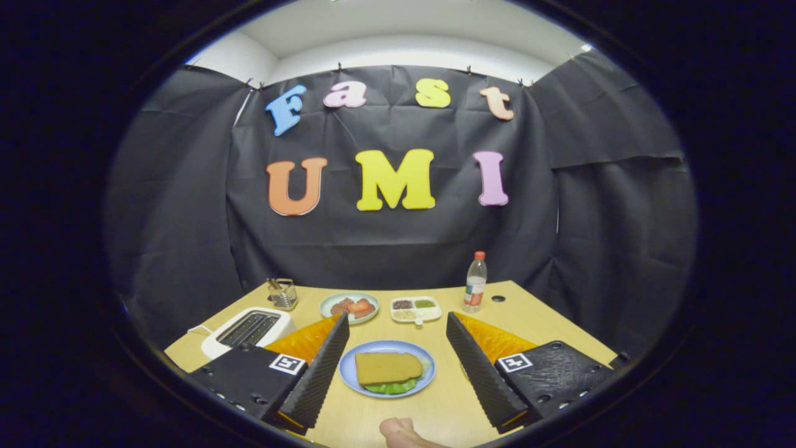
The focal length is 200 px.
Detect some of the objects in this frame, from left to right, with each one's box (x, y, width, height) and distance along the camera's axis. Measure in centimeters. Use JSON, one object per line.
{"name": "colorful foam letter", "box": [266, 157, 61, 59], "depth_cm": 83.0}
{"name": "colorful foam letter", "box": [266, 85, 41, 51], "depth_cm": 74.8}
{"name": "metal wire basket", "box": [267, 278, 31, 32], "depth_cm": 54.4}
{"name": "colorful foam letter", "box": [323, 82, 43, 26], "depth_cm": 81.1}
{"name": "blue plate", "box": [338, 340, 97, 59], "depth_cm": 31.9}
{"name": "colorful foam letter", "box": [355, 149, 80, 62], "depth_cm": 90.2}
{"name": "sandwich", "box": [355, 352, 68, 42], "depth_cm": 28.9}
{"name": "white divided tray", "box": [390, 296, 52, 29], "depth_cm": 57.5}
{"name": "colorful foam letter", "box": [415, 78, 36, 30], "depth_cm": 83.2}
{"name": "plastic bottle", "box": [463, 251, 24, 61], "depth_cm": 56.6}
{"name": "colorful foam letter", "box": [473, 151, 36, 55], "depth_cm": 89.9}
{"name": "colorful foam letter", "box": [479, 86, 35, 35], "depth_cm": 81.9}

